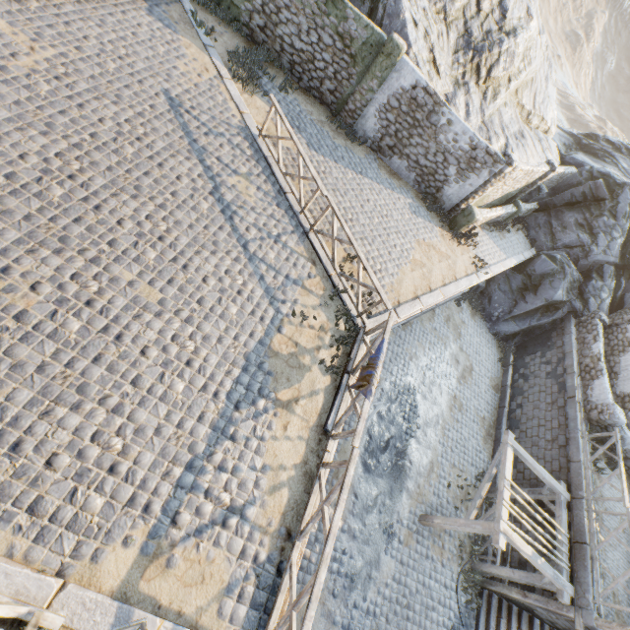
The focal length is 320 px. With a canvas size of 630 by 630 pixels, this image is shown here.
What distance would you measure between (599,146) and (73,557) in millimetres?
35314

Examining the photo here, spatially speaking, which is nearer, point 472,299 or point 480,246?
point 480,246

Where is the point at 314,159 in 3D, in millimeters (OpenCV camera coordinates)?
(-17, -5391, 10953)

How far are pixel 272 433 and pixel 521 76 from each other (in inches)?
927

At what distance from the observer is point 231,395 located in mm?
6211

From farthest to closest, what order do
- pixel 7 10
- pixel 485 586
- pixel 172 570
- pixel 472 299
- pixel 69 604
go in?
pixel 472 299 > pixel 485 586 > pixel 7 10 > pixel 172 570 > pixel 69 604

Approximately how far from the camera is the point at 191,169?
26.3ft

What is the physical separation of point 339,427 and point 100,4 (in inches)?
512

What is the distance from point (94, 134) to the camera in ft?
23.0

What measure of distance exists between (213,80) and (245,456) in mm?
10983

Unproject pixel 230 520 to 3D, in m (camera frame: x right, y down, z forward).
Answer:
(-1.43, 3.48, 5.34)

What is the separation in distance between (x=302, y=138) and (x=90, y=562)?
12096 mm

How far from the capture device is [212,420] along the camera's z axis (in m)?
5.83

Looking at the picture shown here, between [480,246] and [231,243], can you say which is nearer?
[231,243]

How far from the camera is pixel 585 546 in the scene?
9.91 m

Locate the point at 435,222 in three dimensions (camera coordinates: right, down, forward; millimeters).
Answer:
(5237, -3997, 13680)

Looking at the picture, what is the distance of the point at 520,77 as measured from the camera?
1795 cm

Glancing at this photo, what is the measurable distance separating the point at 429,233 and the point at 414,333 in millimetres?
4733

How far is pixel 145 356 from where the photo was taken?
570 cm

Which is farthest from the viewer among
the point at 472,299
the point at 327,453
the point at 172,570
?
the point at 472,299

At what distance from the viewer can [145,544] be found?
4.67 m

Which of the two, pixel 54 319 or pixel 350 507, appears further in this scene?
pixel 350 507

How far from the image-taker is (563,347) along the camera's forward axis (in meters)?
16.4
